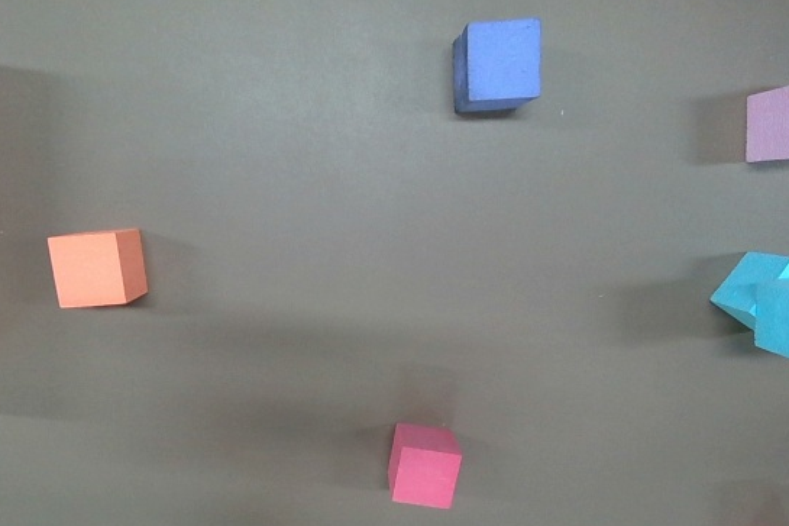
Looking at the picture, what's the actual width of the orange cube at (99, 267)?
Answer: Approx. 83 mm
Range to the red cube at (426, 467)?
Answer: Approx. 535 mm
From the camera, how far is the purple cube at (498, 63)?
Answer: Approx. 447 mm
